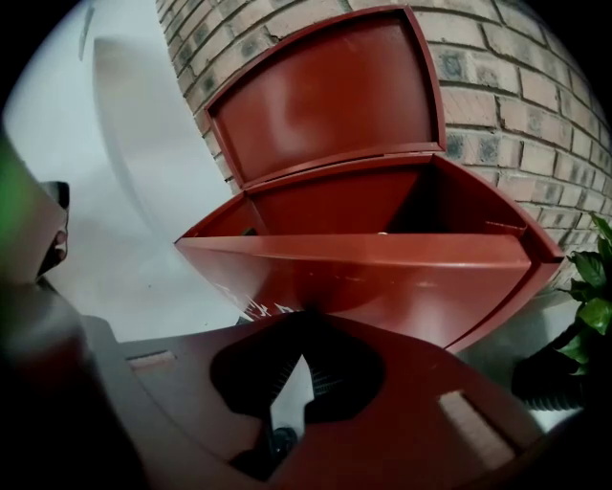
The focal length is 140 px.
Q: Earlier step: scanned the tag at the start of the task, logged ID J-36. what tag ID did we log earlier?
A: The tag ID logged earlier was J-36.
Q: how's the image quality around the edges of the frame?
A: Dark corners, strong fisheye distortion
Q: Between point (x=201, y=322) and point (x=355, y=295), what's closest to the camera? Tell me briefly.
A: Point (x=355, y=295) is nearer.
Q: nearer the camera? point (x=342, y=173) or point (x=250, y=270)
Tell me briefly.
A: point (x=250, y=270)
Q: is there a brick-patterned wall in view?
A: Yes, there is.
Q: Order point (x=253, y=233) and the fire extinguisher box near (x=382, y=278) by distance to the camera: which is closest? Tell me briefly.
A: The fire extinguisher box near (x=382, y=278), it seems.
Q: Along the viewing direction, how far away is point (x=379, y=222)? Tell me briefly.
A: Depth: 22.3 centimeters.
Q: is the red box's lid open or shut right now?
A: Open
